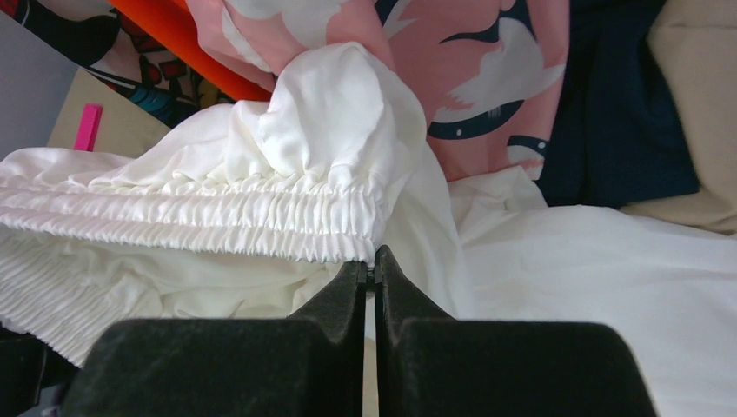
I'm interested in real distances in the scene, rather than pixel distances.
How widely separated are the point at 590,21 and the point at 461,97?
4.02 inches

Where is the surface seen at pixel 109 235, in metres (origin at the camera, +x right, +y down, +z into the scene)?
(-0.110, 0.009, 0.154)

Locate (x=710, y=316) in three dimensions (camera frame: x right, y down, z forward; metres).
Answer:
(0.203, 0.062, 0.226)

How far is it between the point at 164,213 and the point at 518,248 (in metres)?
0.218

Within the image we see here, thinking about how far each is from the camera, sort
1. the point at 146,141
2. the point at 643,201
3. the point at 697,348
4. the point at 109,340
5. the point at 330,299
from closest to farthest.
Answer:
the point at 109,340 → the point at 330,299 → the point at 697,348 → the point at 643,201 → the point at 146,141

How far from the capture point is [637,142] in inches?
10.20

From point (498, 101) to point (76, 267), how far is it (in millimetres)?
286

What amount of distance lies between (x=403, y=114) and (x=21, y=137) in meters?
0.646

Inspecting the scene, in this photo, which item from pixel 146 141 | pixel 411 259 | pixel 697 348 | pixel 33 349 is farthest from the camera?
pixel 146 141

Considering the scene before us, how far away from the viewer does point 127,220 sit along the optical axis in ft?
0.518

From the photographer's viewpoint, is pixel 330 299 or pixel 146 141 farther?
pixel 146 141

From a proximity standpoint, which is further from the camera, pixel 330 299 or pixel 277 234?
pixel 277 234

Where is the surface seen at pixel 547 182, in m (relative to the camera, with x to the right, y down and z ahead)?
(0.129, -0.025, 0.283)

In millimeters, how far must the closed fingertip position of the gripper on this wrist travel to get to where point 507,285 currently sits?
154

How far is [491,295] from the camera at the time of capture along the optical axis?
266mm

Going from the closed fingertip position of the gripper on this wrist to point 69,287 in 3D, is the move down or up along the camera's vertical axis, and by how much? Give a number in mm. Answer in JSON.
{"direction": "down", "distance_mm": 25}

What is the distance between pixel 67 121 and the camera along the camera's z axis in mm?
526

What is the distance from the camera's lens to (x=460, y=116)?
28.0 cm

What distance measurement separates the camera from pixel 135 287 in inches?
8.57

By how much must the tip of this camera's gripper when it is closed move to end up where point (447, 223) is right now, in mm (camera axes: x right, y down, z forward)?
(39, -11, 47)

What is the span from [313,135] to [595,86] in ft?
0.712

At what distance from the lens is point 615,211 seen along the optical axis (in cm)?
25.6

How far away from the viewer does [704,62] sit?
0.235 metres

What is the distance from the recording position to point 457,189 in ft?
0.930

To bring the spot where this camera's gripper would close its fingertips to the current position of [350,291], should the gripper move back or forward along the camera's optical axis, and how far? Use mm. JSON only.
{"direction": "back", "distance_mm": 53}

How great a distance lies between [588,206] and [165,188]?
0.845 feet

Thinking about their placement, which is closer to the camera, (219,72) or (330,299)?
(330,299)
